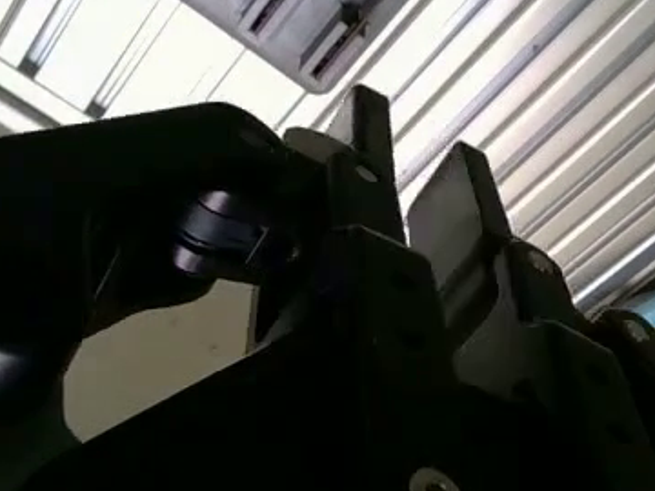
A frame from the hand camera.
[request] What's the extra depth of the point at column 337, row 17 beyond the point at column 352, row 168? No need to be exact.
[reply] That's about 22 centimeters.
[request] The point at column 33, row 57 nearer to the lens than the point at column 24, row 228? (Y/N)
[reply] N.
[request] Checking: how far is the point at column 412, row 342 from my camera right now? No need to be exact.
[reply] It's roughly 8 centimeters from the lens.
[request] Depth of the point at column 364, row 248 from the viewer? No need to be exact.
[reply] 9 centimeters from the camera.
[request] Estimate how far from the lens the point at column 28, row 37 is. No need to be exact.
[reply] 37 centimeters or so.
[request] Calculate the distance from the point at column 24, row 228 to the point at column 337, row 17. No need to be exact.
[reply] 28 centimeters
